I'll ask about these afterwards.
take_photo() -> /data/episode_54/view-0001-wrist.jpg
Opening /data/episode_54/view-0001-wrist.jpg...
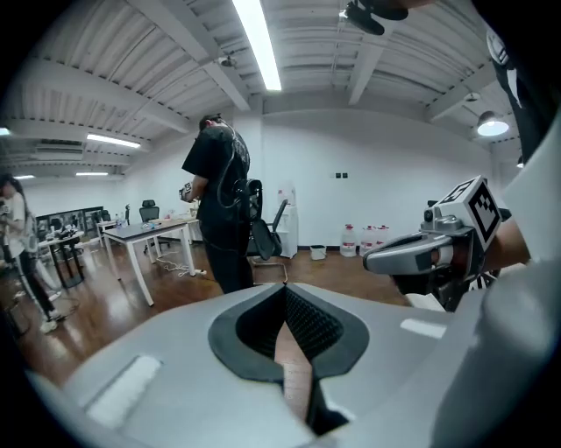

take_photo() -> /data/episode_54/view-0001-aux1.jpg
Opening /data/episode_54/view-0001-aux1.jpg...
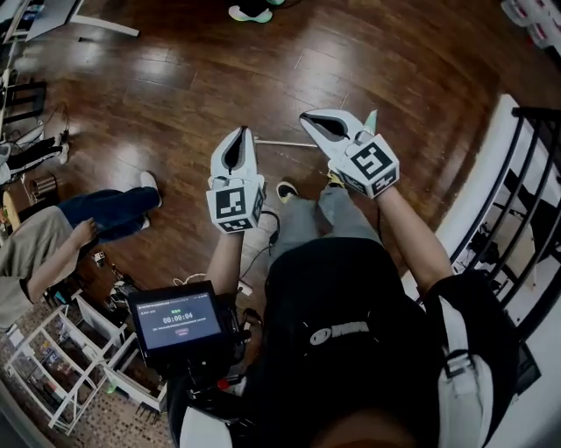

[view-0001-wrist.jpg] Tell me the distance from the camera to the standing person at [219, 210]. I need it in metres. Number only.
0.65

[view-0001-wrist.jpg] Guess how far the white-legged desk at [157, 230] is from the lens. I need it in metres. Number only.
1.00

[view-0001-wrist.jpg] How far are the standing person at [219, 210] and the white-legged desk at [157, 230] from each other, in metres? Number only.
0.94

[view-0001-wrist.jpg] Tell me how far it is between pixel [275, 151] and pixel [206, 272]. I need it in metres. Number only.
2.09

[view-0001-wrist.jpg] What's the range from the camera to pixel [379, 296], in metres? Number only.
1.00

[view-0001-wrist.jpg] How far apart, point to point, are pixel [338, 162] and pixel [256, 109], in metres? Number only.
1.57

